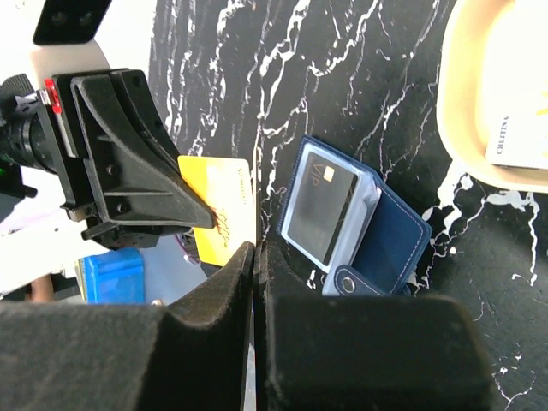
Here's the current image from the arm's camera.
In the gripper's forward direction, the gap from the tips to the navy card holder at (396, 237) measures 4.0 cm.
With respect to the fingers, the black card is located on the right.
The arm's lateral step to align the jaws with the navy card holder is 8.8 cm to the right.
